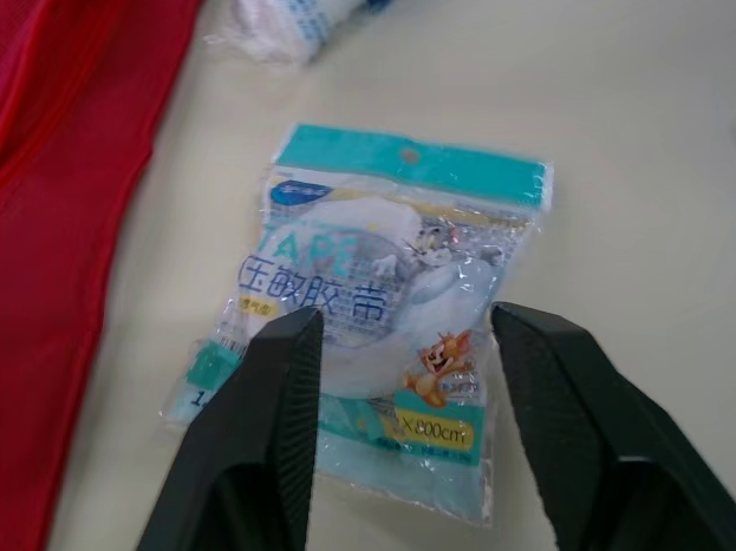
Prompt: I want to know how far point (599, 347) is from the camera.
Response: 71 millimeters.

Prompt: Can you tell me whether point (233, 225) or point (457, 384) is closer to the camera?
Response: Point (457, 384).

Prompt: What distance is point (583, 422) from the camera at?
Response: 62 millimeters.

Prompt: Quick one: depth of point (477, 537)?
Response: 95 millimeters.

Prompt: What's the distance to point (23, 56) from the camera position?
Response: 140 millimeters.

